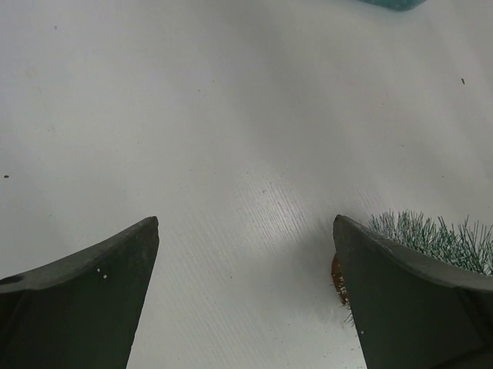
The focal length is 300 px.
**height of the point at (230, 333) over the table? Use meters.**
It's 0.000 m up.

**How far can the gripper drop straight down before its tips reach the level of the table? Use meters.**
The drop is 0.175 m.

